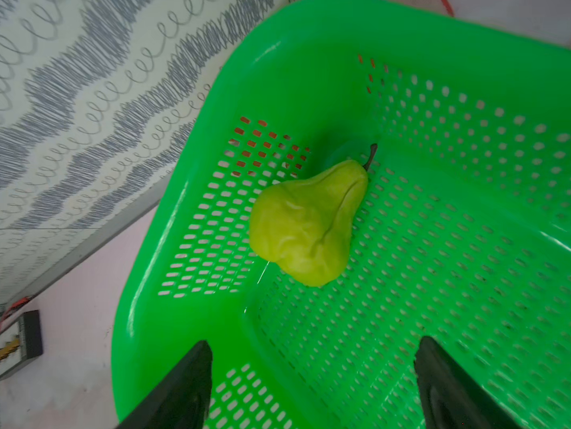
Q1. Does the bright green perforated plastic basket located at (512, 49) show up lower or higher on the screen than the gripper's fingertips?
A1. higher

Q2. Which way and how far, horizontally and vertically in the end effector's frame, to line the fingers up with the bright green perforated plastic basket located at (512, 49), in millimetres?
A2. right: 67, up: 90

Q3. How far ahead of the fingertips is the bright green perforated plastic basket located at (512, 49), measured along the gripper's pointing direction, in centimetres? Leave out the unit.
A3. 3.9

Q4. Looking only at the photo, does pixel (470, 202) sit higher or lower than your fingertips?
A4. higher

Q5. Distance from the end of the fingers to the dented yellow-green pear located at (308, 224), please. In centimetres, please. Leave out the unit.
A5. 7.5

